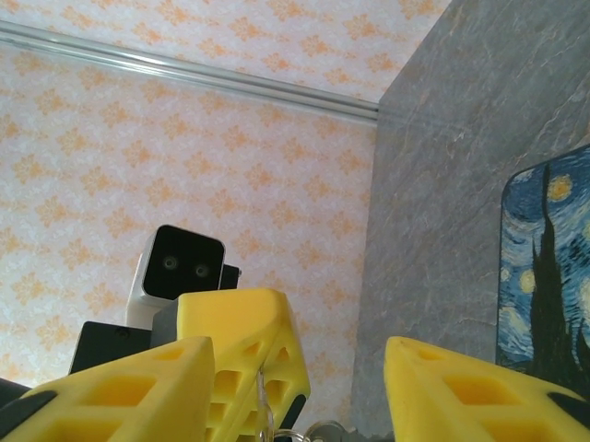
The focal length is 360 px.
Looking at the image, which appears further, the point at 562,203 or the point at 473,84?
the point at 473,84

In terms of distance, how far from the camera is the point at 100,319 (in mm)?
652

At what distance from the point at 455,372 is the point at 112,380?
0.224ft

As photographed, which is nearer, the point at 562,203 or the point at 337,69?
the point at 562,203

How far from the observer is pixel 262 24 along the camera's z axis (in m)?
0.606

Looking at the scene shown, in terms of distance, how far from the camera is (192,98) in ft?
2.479

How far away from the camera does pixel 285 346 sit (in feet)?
0.386

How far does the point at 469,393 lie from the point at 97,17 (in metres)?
0.807

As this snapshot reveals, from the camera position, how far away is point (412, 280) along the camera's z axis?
46.0cm

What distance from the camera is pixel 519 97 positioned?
31.6cm

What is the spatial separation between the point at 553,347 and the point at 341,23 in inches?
22.08

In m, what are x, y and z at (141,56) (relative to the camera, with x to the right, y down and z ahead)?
(-0.320, -0.328, 0.727)

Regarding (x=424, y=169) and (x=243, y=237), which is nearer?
(x=424, y=169)

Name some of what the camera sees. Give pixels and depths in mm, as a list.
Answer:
- key (264,405): 121 mm

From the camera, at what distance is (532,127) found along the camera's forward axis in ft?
0.966

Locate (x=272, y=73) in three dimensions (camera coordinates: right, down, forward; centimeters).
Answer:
(-5.4, -29.7, 73.7)

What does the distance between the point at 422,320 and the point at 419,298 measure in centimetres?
2.8

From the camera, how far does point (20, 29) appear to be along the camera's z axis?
0.698 m
